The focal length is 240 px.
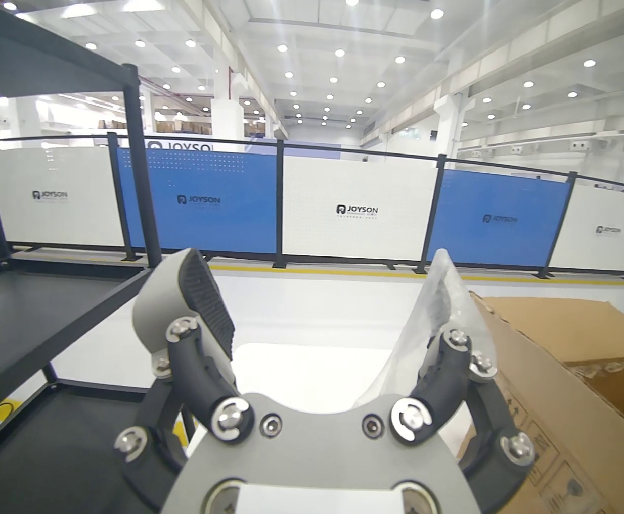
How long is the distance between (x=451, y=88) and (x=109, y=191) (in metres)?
6.10

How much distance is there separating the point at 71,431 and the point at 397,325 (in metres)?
1.54

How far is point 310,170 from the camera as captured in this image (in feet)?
7.04

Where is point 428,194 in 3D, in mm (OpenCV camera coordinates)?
(1101, -594, 2235)

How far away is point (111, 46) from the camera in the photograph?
3981 millimetres

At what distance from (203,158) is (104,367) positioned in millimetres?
1694

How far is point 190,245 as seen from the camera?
2.38m

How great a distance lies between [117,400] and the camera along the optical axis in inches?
22.79

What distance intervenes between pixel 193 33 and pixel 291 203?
4348 millimetres

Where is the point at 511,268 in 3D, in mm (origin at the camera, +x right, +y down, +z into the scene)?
(2128, 122, 2422)

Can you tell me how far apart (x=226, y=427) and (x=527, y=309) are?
406mm

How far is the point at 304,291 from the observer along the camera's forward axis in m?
1.99

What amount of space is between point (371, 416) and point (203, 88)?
6159 millimetres

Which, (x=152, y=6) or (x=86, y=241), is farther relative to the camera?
(x=152, y=6)

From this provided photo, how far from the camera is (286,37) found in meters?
4.45

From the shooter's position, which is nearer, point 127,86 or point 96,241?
point 127,86

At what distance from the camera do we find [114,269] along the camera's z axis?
458mm

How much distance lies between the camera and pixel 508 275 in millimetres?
2361

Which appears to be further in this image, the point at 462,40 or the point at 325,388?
the point at 462,40

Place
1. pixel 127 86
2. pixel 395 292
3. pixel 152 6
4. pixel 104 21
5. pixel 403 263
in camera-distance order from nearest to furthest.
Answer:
pixel 127 86 < pixel 395 292 < pixel 403 263 < pixel 152 6 < pixel 104 21

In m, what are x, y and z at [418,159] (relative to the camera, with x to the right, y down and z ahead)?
(0.988, -0.907, 2.183)

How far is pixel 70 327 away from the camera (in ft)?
0.98

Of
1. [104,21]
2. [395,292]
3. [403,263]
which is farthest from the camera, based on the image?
[104,21]
